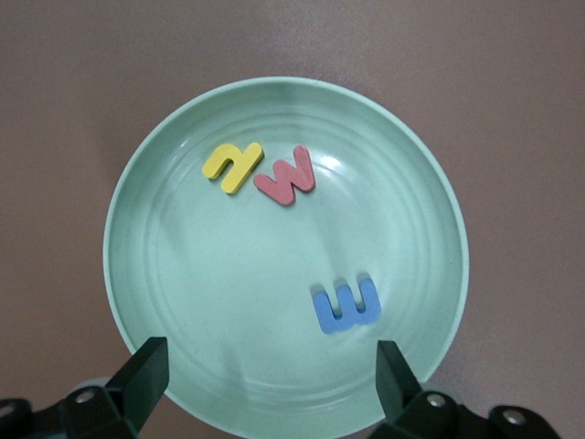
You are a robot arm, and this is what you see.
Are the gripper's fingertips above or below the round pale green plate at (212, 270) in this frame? below
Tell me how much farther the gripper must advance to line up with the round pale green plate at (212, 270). 5.6cm
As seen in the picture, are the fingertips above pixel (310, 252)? no
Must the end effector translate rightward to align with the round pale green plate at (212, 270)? no
